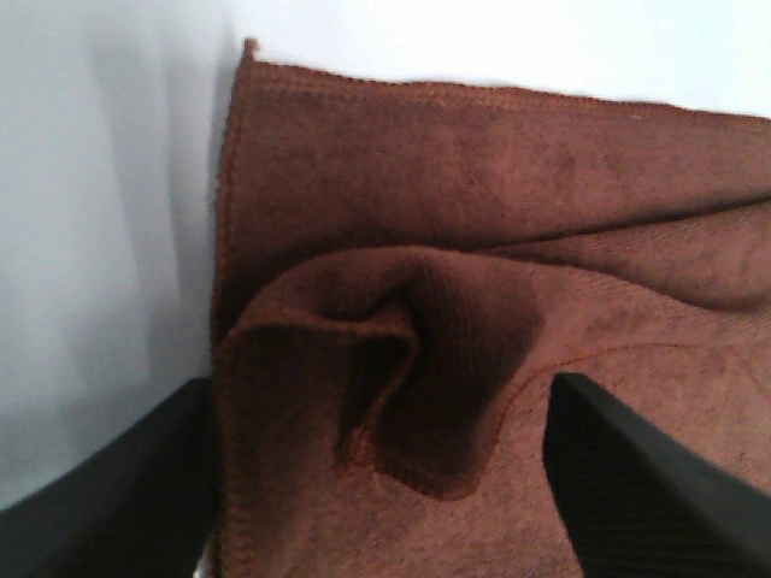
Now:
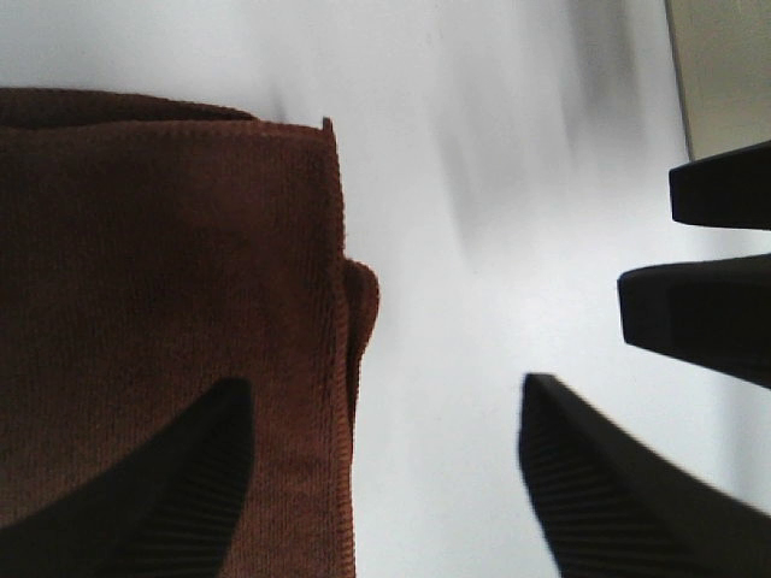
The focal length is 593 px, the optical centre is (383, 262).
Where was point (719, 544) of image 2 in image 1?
on the gripper
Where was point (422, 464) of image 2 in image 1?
out of view
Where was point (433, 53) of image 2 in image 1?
out of view
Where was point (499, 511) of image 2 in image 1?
out of view
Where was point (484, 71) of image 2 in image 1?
out of view
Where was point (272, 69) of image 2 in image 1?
out of view
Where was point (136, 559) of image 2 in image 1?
on the gripper
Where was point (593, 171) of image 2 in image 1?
out of view
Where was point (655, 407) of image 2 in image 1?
out of view
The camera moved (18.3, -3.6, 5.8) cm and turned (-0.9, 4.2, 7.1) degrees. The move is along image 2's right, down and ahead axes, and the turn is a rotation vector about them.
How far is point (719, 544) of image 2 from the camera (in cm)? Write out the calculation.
In image 1: it moves with the camera, so can't triangulate
Depth by eye ~ 6.4 cm
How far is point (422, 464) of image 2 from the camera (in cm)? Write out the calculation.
In image 1: out of view, so can't triangulate
Depth by eye ~ 24.5 cm
